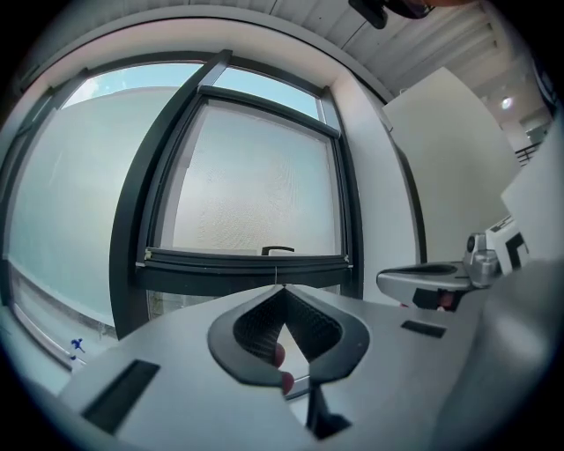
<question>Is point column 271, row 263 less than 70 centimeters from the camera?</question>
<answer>yep</answer>
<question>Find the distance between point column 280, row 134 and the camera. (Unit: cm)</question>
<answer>66.0 centimeters</answer>
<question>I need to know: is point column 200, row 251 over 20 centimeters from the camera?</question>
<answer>yep</answer>
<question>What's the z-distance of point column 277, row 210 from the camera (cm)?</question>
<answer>56.7 centimeters</answer>
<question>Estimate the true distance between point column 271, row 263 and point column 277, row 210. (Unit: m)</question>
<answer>0.225 meters</answer>
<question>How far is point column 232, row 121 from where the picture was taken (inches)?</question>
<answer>21.8 inches</answer>
